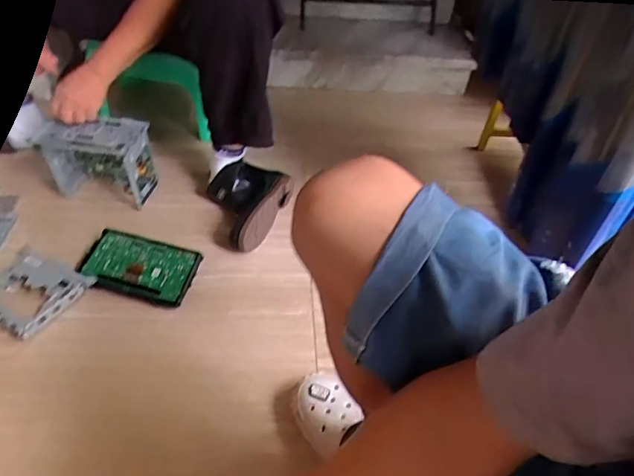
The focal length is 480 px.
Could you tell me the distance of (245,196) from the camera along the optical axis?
3.281ft

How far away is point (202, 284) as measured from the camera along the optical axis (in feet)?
2.906

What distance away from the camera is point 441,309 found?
13.97 inches

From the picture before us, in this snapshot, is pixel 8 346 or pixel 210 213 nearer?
pixel 8 346

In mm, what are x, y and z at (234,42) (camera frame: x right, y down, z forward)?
(-124, -294, 714)

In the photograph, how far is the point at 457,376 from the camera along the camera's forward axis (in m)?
0.345

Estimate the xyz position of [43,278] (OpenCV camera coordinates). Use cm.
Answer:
(-47.4, 7.0, 82.5)

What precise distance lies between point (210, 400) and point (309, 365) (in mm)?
163

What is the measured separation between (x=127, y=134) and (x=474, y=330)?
0.766m

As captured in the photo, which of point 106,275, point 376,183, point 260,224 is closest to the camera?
point 376,183

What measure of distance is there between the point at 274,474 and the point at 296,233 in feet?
1.394

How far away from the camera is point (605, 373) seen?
8.92 inches

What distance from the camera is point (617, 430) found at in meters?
0.246

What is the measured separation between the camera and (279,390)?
0.748 metres

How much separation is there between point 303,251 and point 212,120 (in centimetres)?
54.3

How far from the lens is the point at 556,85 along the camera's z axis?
100.2cm

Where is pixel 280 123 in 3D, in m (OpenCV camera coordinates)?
(-0.106, -0.336, 1.400)

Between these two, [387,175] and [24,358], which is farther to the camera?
[24,358]

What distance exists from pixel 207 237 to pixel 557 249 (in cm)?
65.4

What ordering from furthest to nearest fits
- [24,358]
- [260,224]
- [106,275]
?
1. [260,224]
2. [106,275]
3. [24,358]

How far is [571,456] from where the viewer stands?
0.270 m

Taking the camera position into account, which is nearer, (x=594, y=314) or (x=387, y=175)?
(x=594, y=314)

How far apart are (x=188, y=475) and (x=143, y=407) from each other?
12.5cm
